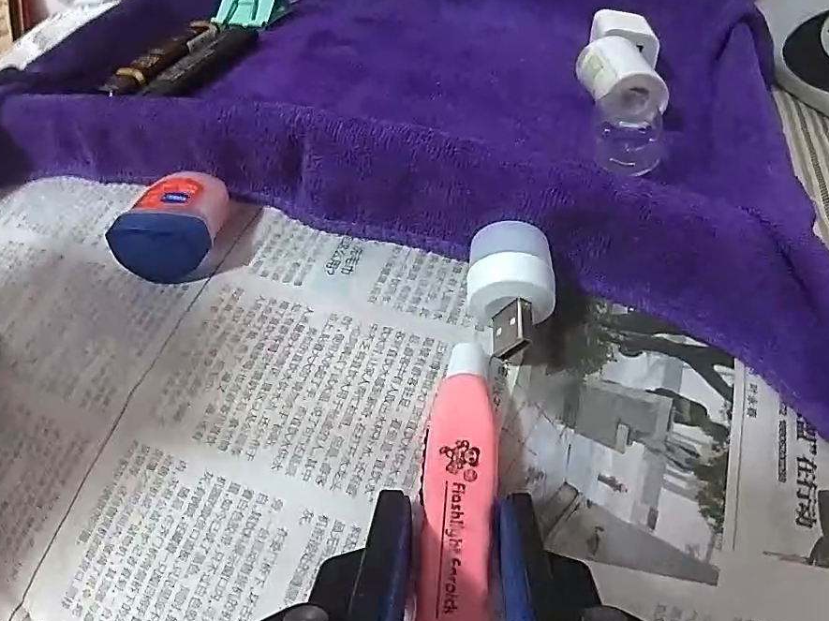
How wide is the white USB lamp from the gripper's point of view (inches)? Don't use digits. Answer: One inch
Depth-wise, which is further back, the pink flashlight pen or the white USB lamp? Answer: The white USB lamp
